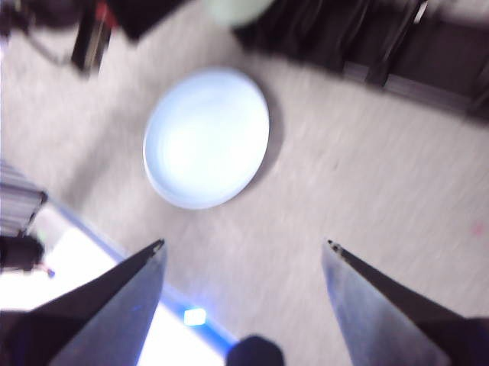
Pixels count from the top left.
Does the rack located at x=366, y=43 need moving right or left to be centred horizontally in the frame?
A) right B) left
B
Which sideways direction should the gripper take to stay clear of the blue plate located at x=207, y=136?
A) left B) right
B
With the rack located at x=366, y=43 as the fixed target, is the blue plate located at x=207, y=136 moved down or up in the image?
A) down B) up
B
